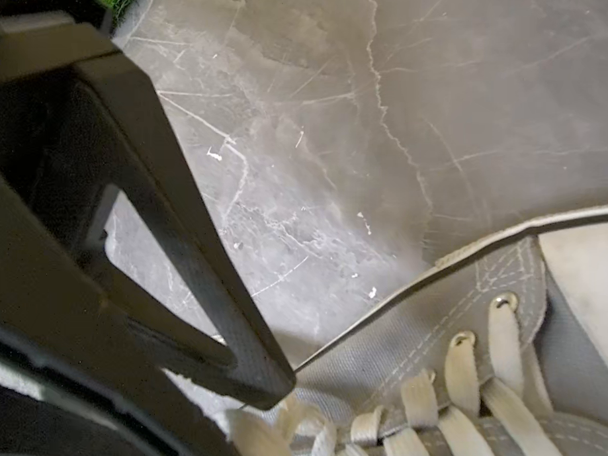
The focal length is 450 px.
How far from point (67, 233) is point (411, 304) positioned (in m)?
0.114

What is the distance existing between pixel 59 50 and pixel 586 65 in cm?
19.3

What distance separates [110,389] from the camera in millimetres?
70

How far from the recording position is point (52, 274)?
68mm

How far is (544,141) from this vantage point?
7.41 inches

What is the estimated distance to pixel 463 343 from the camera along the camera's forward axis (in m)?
0.139

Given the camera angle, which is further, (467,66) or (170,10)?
(170,10)

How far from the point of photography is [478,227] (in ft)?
0.616

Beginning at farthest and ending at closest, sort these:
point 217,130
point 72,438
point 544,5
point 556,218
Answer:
point 217,130 > point 544,5 > point 556,218 > point 72,438

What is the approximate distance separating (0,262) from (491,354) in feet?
0.403

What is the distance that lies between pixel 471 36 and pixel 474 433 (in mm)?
168

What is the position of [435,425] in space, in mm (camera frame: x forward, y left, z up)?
(129, -37, -53)

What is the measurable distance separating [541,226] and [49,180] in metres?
0.146

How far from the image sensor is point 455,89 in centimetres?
21.2

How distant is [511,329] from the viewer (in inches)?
5.19

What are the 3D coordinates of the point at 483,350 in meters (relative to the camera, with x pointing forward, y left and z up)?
(0.136, -0.053, -0.034)

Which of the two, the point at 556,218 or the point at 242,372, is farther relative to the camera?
the point at 556,218

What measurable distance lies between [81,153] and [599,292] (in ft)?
0.450

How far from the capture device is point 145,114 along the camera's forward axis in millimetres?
102

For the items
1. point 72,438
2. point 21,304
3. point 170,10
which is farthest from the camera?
point 170,10

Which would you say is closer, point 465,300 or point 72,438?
point 72,438

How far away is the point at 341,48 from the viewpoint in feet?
0.817

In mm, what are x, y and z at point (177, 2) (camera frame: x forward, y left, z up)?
(332, 95, 155)
